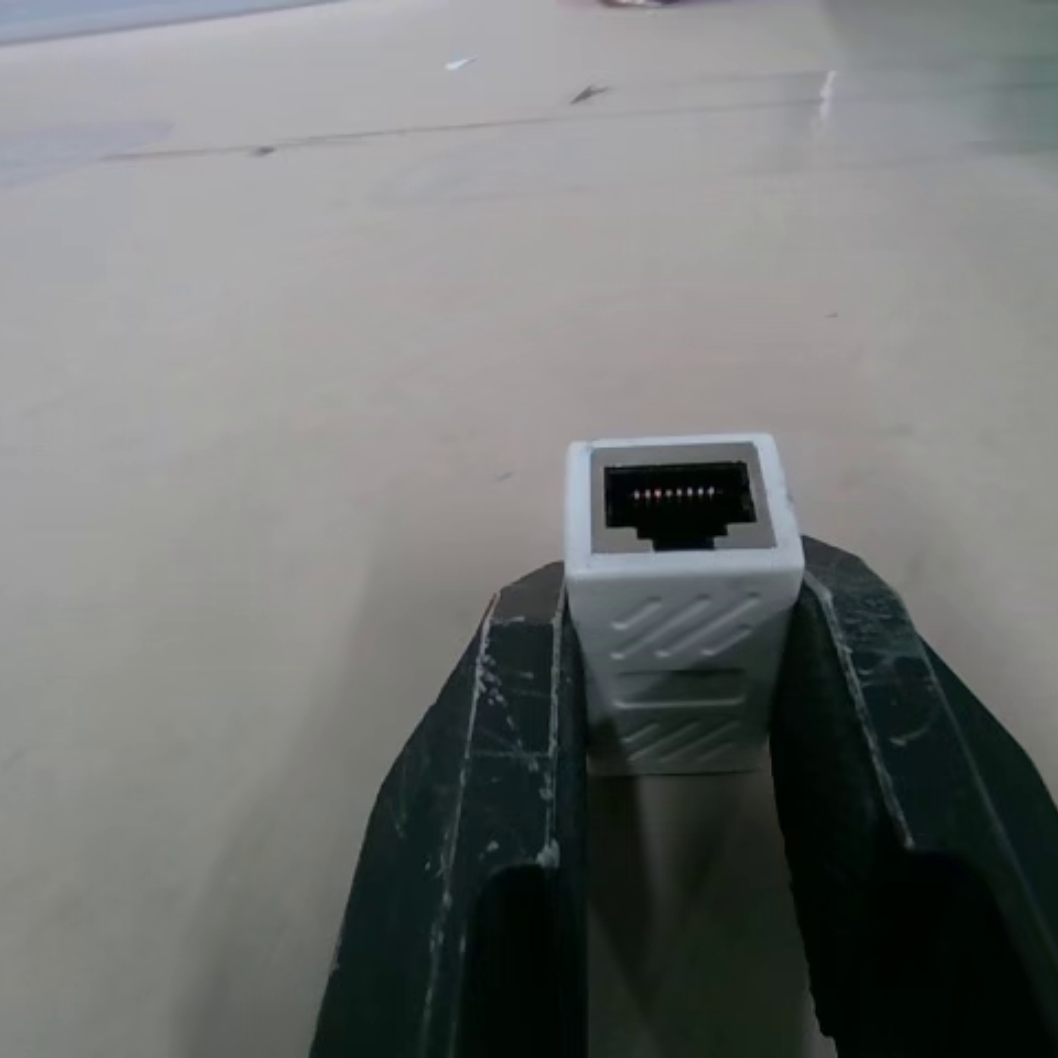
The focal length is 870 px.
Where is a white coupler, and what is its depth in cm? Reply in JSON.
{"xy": [684, 591], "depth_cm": 7.7}
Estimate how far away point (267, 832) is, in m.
0.091
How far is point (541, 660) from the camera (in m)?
0.072
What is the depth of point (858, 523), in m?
0.117
